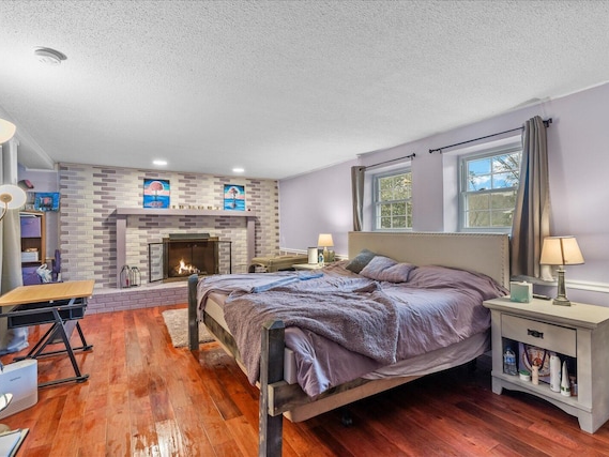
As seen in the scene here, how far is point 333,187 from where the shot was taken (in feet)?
17.4

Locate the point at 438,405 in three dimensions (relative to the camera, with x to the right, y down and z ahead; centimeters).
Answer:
(93, 122, 222)

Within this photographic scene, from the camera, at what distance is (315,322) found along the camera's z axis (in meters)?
1.74

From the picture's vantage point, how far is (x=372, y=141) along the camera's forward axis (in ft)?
12.9

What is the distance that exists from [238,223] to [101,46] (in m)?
4.79

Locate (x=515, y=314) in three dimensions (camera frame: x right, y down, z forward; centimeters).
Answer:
(150, 61, 228)

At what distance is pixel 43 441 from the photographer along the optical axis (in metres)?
1.83

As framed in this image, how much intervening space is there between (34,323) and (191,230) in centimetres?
362

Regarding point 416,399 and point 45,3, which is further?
point 416,399

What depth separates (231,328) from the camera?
2.19 metres

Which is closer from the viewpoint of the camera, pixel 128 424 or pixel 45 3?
pixel 45 3

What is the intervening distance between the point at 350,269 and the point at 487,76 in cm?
235

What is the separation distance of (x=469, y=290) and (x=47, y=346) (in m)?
4.17

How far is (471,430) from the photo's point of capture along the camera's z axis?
1923mm

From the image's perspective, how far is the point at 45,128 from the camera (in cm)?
333

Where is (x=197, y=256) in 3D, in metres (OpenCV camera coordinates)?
(-2.04, 0.53, 6.09)

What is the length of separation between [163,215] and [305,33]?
4.91 meters

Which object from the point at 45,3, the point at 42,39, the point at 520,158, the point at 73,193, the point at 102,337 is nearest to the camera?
the point at 45,3

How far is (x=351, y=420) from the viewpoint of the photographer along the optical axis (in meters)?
2.01

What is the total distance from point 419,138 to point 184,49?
110 inches

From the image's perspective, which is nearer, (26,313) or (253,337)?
(253,337)

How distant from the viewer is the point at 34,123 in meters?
3.15

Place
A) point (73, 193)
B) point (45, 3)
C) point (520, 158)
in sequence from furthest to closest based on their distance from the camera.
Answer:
1. point (73, 193)
2. point (520, 158)
3. point (45, 3)
